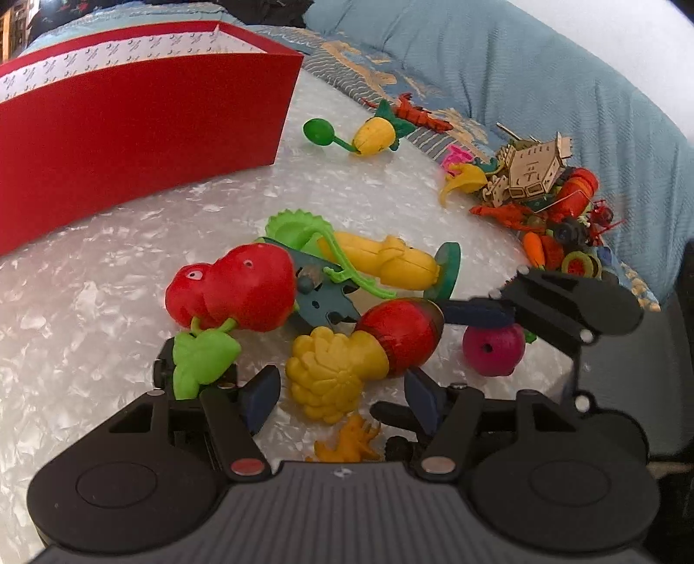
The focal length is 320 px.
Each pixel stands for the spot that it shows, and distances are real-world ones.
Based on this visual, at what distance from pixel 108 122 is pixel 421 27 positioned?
1125 millimetres

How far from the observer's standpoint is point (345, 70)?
560 mm

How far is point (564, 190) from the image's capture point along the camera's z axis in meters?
0.36

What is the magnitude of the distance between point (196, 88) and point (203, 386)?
186 mm

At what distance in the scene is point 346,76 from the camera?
54.3 centimetres

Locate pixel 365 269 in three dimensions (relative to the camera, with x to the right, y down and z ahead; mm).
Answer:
(15, -16, 203)

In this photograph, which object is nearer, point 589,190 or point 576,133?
point 589,190

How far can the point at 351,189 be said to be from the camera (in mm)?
301

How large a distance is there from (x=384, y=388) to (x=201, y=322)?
11.1 centimetres

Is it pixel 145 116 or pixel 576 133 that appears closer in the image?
pixel 145 116

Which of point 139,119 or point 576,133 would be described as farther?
point 576,133

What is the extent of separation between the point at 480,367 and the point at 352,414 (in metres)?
0.10

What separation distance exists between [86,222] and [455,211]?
36.3 centimetres

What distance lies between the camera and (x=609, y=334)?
12.4 centimetres

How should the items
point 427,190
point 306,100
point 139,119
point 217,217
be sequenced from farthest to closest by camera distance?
point 306,100
point 427,190
point 217,217
point 139,119

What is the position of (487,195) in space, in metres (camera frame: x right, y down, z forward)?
(0.183, -0.124, 0.365)

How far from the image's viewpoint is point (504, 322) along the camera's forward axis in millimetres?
165

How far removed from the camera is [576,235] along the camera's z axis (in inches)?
11.76

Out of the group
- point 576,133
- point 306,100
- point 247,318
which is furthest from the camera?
point 576,133

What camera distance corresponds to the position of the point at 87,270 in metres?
0.16

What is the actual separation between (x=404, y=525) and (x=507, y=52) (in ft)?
3.61

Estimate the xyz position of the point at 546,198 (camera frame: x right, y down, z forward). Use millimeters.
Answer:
(283, -132, 370)

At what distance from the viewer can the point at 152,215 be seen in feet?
0.67
